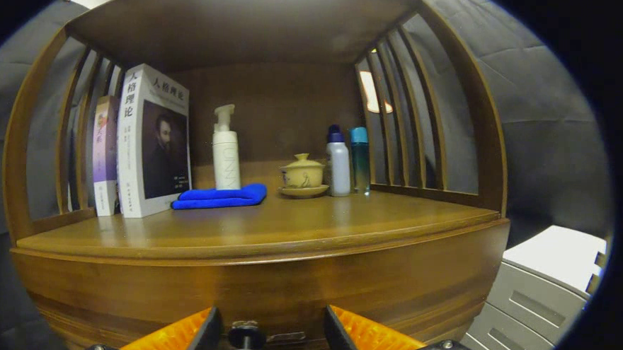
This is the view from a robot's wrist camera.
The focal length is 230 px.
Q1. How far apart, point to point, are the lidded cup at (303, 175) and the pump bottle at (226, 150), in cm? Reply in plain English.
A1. A straight line from the lidded cup at (303, 175) to the pump bottle at (226, 150) would be 13.5 cm long.

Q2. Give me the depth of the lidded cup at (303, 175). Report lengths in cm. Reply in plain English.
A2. The lidded cup at (303, 175) appears at a camera distance of 37.6 cm.

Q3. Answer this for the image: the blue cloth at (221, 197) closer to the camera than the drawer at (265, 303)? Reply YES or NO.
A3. NO

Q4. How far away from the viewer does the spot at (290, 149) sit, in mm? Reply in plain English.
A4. From where the picture was taken, the spot at (290, 149) is about 505 mm away.

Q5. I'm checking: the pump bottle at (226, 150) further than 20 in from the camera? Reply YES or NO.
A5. NO

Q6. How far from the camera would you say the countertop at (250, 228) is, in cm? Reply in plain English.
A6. The distance between the lens and the countertop at (250, 228) is 18.2 cm.

